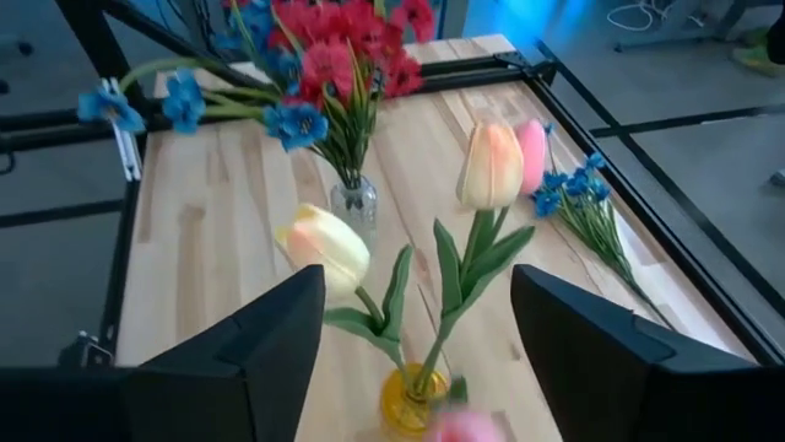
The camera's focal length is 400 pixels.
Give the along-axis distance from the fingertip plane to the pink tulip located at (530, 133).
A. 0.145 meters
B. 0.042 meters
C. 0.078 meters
A. 0.145 meters
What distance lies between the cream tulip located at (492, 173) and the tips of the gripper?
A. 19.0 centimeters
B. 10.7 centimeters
B. 10.7 centimeters
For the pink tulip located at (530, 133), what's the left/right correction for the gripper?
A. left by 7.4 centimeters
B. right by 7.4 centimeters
B. right by 7.4 centimeters
